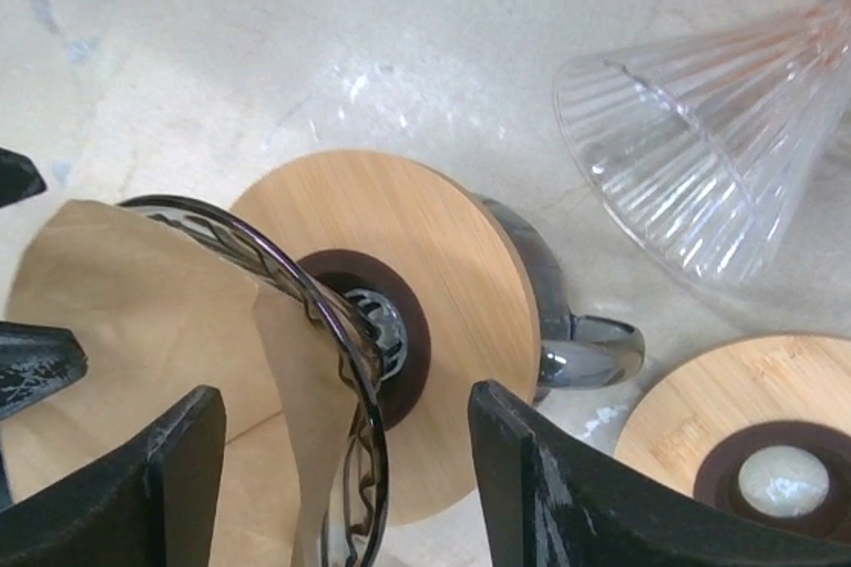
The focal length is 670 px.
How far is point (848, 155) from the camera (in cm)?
22.9
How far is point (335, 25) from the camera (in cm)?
30.7
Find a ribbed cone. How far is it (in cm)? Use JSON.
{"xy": [698, 117], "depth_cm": 24.5}
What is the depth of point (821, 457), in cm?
24.3
